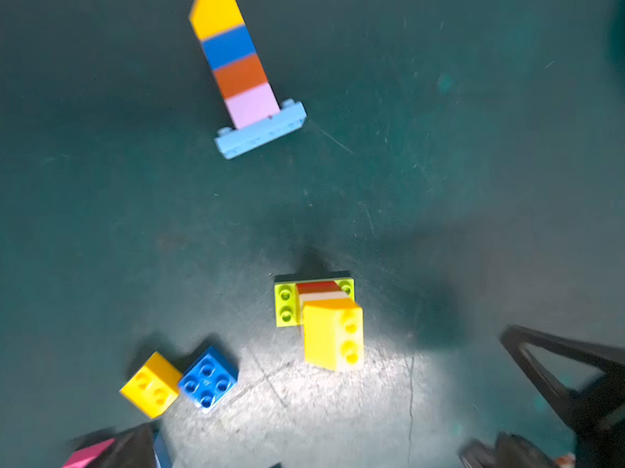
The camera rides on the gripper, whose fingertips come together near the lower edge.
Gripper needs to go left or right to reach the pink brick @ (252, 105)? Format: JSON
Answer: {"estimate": "left"}
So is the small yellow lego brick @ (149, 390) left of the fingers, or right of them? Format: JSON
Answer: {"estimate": "left"}
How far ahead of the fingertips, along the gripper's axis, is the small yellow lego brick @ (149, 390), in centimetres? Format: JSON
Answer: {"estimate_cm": 12.5}
